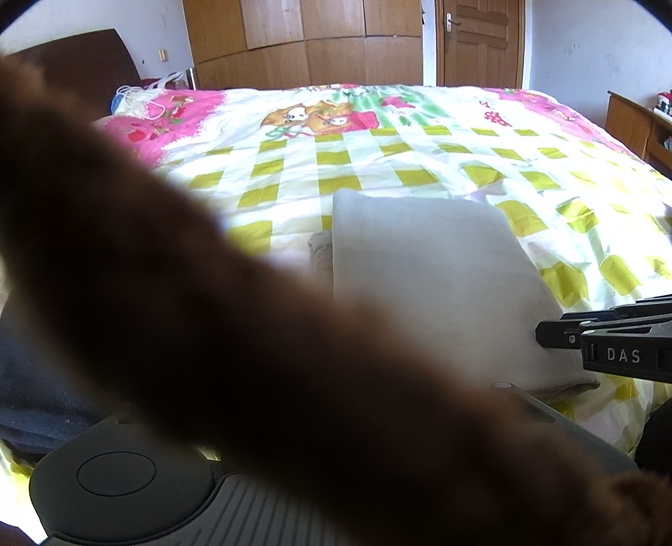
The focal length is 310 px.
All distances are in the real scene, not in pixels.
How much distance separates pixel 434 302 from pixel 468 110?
2.499 feet

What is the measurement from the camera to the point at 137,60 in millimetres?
1109

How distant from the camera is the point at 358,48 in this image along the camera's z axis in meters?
1.759

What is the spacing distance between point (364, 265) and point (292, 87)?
2.305m

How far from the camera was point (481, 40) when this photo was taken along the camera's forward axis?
1985 mm

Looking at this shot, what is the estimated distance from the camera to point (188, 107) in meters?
0.951

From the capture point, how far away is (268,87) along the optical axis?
195.2cm

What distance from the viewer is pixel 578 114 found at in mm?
816

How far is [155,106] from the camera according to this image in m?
0.926

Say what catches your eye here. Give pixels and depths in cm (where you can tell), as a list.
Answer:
- wooden side table [633,122]
- blurred brown fuzzy sleeve [209,336]
- pants [428,269]: 23.1 cm

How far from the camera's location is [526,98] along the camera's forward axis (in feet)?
3.059

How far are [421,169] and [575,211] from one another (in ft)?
0.796

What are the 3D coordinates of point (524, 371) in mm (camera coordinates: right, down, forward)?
(112, 49, 159)

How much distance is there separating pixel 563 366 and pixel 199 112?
1.204 metres

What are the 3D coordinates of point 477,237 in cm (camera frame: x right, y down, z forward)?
(12.8, -4.7, 26.5)

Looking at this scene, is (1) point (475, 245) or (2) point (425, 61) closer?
(1) point (475, 245)

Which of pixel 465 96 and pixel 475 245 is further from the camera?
pixel 465 96

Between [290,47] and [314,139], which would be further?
[290,47]
